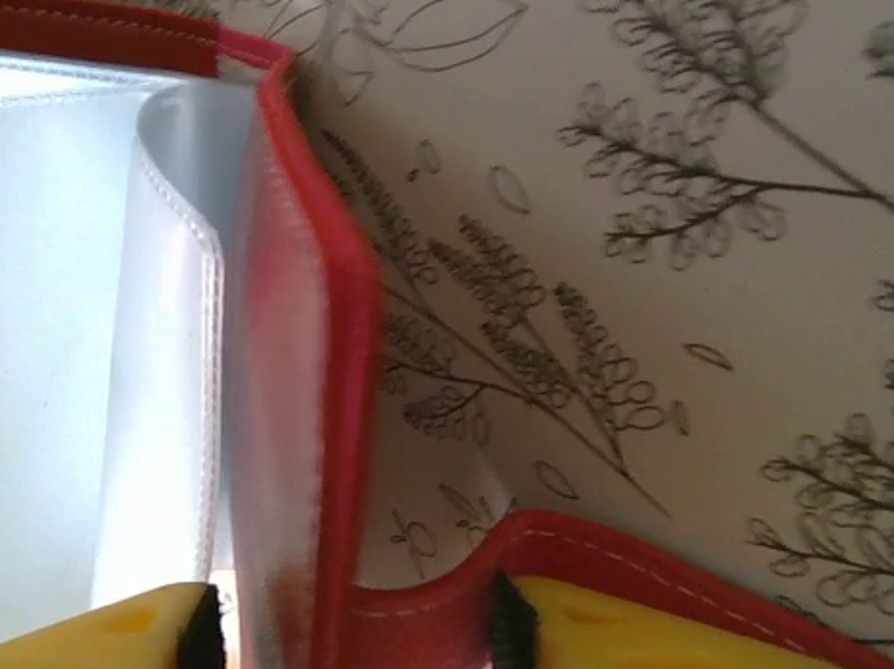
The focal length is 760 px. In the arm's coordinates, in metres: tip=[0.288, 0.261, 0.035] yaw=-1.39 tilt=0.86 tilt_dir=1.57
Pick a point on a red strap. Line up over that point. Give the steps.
Red strap: pixel (417, 640)
Going straight down, the gripper lands at: (377, 601)
Gap right in the picture ≈ 0.004 m
Gap up in the picture ≈ -0.005 m
Picture right, in the arm's axes = (cos(yaw), sin(yaw)) = (cos(-1.39), sin(-1.39)) = (0.180, -0.984)
Picture up, in the arm's axes = (-sin(yaw), cos(yaw)) = (0.984, 0.180)
Move = gap right * picture right + gap up * picture up = 0.004 * (0.180, -0.984) + (-0.005) * (0.984, 0.180) = (-0.004, -0.005) m
Target = tip + move = (0.288, 0.261) + (-0.004, -0.005) = (0.284, 0.256) m
Length of the move = sqrt((-0.004)^2 + (-0.005)^2) = 0.006 m
Lined up before moving (within 0.02 m)? 0.006 < 0.02, so yes
